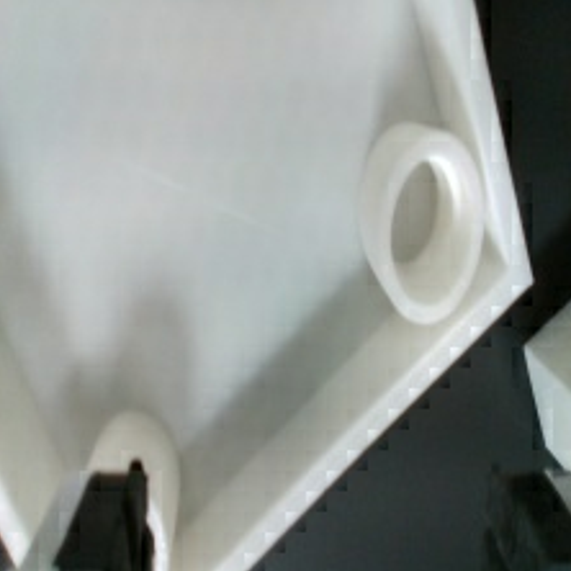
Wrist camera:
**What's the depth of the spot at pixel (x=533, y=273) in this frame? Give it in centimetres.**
16.1

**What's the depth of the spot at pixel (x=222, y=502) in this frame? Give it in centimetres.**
15.3

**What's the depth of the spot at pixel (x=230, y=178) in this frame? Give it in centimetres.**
13.9

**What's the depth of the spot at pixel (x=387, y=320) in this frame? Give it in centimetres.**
15.1

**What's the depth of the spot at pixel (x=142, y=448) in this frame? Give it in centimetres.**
14.2

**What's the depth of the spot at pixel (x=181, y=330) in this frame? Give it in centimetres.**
14.6

